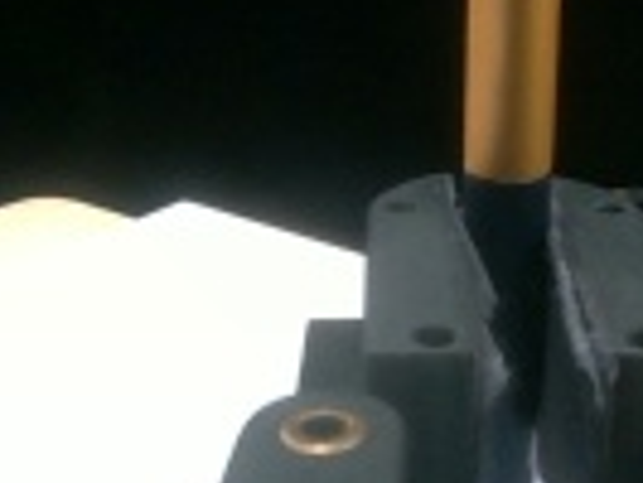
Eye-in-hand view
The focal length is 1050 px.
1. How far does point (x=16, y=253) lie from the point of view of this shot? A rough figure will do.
Approx. 59 cm
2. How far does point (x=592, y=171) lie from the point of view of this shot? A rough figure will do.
Approx. 123 cm
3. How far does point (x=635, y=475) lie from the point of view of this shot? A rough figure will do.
Approx. 8 cm
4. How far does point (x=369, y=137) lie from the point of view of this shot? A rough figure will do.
Approx. 136 cm
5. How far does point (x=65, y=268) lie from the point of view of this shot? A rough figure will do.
Approx. 54 cm
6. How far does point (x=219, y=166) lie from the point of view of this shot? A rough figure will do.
Approx. 149 cm
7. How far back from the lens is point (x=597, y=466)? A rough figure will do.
Approx. 8 cm
